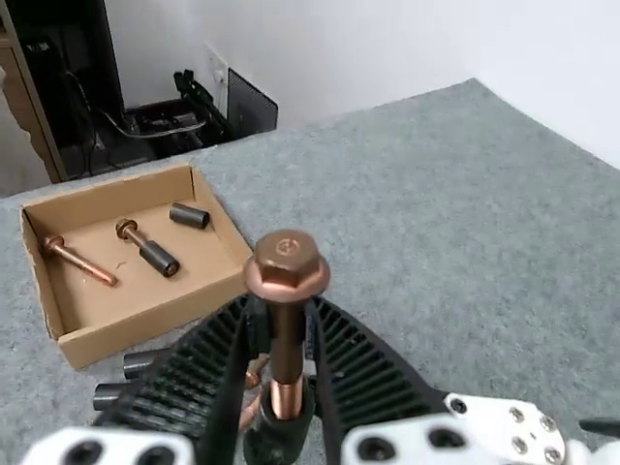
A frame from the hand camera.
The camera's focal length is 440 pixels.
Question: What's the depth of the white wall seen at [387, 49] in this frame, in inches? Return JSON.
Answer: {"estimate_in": 35.6}

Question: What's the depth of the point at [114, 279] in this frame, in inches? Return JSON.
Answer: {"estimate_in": 15.9}

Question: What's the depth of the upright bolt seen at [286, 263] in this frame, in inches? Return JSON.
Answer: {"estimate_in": 4.4}

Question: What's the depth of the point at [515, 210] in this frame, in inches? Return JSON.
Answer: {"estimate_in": 19.1}

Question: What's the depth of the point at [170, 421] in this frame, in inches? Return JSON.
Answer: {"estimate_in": 3.2}

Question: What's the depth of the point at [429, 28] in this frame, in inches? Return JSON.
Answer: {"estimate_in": 31.4}

